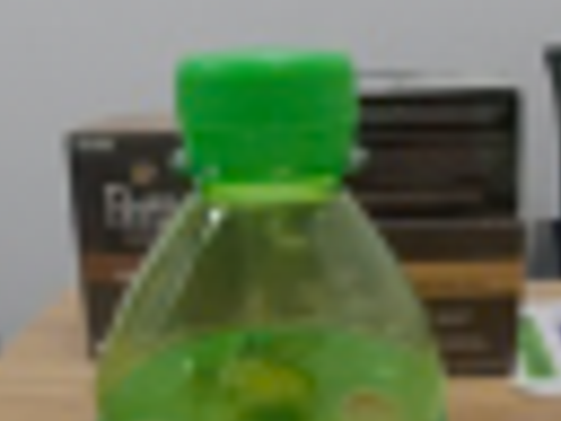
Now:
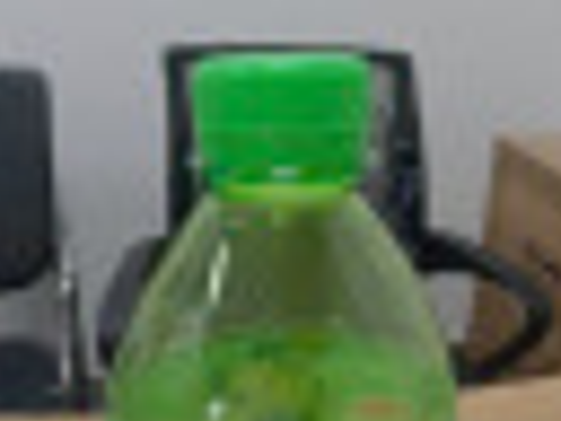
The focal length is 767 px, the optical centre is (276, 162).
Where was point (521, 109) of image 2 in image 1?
out of view
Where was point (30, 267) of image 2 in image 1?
hidden
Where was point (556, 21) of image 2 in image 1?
out of view
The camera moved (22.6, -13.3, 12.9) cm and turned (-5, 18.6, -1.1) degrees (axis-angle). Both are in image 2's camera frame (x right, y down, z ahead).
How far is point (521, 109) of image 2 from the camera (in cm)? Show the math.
Same point in image 1: out of view, so can't triangulate
Depth by eye: about 173.4 cm
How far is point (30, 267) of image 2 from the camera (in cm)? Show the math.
Same point in image 1: hidden, so can't triangulate
Depth by eye: about 123.5 cm
